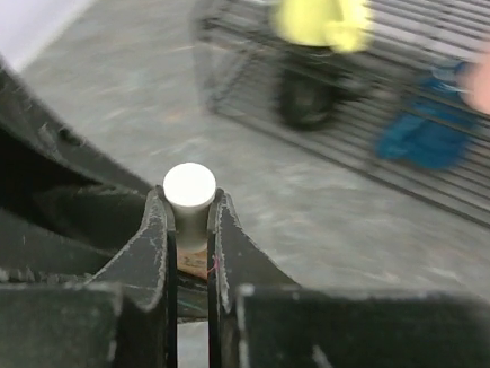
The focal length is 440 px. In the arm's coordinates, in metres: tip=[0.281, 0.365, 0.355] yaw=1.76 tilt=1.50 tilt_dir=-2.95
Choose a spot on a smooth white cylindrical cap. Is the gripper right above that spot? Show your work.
Smooth white cylindrical cap: at (189, 183)
Spot straight below the gripper: (196, 203)
Offset right in the image ≈ 0.000 m
Offset up in the image ≈ -0.003 m
Image right, in the arm's axes = (cos(yaw), sin(yaw)) = (cos(1.76), sin(1.76)) = (-0.188, 0.982)
Image up, in the arm's axes = (-sin(yaw), cos(yaw)) = (-0.982, -0.188)
Move = offset right × image right + offset up × image up = 0.000 × (-0.188, 0.982) + (-0.003) × (-0.982, -0.188) = (0.003, 0.001) m
Target = tip + move = (0.281, 0.365) + (0.003, 0.001) = (0.284, 0.366) m
Length of the move = √(0.003² + 0.001²) = 0.003 m
Lined up (within 0.02 m)? 0.003 < 0.02, so yes
